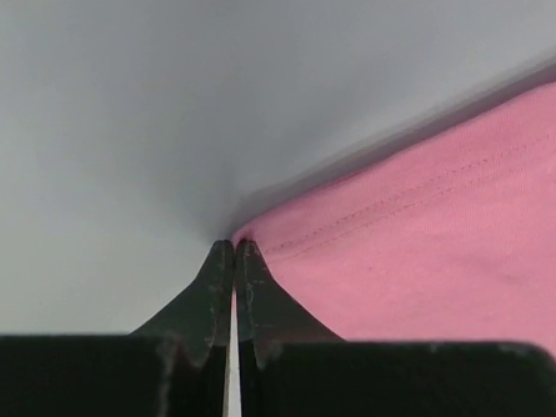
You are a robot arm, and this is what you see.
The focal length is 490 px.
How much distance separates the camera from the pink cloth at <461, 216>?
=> Around 16.5 centimeters.
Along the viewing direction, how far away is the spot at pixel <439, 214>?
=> Around 16.3 centimeters.
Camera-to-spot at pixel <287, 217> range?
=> Around 15.3 centimeters.
